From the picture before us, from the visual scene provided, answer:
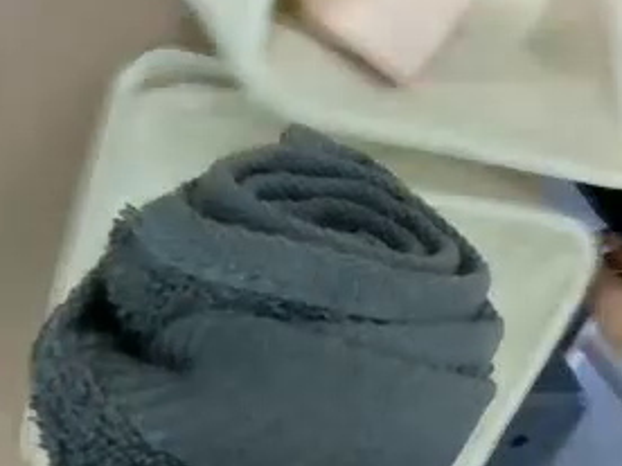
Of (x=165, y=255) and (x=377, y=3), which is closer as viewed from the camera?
(x=165, y=255)

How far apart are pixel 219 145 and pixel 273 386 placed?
22.3 centimetres

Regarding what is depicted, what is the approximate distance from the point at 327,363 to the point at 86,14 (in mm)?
298

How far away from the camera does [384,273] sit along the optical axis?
0.354 feet

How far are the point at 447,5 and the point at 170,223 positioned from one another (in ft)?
0.84

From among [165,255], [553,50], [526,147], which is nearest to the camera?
[165,255]

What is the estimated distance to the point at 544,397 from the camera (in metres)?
1.50

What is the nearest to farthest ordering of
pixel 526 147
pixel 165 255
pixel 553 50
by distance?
pixel 165 255, pixel 526 147, pixel 553 50

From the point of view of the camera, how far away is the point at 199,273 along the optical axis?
0.340 ft

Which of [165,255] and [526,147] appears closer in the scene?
[165,255]

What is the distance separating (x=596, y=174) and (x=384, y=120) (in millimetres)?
103

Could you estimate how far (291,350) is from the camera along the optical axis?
102 millimetres

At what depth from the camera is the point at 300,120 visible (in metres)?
0.27

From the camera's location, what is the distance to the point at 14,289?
42.1cm

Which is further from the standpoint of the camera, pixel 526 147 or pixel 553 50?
pixel 553 50

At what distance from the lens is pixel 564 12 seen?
1.336 feet

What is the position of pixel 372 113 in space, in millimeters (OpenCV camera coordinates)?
(22, -42, 288)

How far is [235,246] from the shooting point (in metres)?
0.11

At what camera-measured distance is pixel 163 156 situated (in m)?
0.33

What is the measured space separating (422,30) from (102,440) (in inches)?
10.71

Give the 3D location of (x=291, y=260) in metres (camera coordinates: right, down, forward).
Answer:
(-0.002, 0.003, 0.105)

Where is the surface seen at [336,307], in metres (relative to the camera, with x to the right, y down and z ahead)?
(0.003, 0.010, 0.105)

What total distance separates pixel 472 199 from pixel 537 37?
134 millimetres
